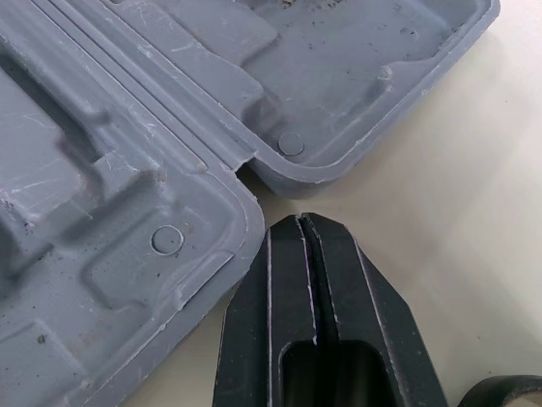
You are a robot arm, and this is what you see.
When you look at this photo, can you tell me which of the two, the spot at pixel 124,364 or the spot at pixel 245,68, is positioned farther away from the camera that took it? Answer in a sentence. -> Between the spot at pixel 245,68 and the spot at pixel 124,364, the one that lies farther from the camera is the spot at pixel 245,68.
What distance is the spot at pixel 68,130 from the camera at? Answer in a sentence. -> Along the camera's viewing axis, the spot at pixel 68,130 is 104 mm out.
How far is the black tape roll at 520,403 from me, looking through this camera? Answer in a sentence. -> The distance between the camera and the black tape roll at 520,403 comes out to 98 mm.
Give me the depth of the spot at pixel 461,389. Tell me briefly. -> The depth of the spot at pixel 461,389 is 94 mm.
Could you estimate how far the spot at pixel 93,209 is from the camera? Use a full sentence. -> The distance between the camera and the spot at pixel 93,209 comes out to 91 mm.
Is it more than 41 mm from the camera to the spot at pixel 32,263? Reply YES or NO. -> YES
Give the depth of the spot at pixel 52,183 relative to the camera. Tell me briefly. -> The spot at pixel 52,183 sits 87 mm from the camera.
